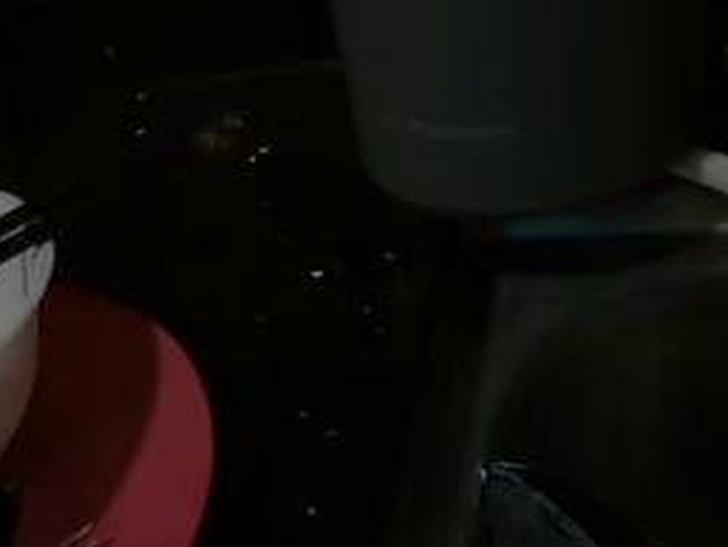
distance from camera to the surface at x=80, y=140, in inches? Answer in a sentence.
The camera is separated from the surface at x=80, y=140 by 18.6 inches.

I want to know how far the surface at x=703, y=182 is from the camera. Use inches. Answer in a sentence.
From where the picture was taken, the surface at x=703, y=182 is about 14.9 inches away.

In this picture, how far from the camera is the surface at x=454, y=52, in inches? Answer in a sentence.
Measured from the camera, the surface at x=454, y=52 is 13.2 inches away.

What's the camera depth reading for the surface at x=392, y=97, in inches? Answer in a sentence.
Relative to the camera, the surface at x=392, y=97 sits at a depth of 14.0 inches.

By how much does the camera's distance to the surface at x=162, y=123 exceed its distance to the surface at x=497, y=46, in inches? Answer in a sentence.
The additional distance from the camera to the surface at x=162, y=123, beyond the surface at x=497, y=46, is 5.6 inches.

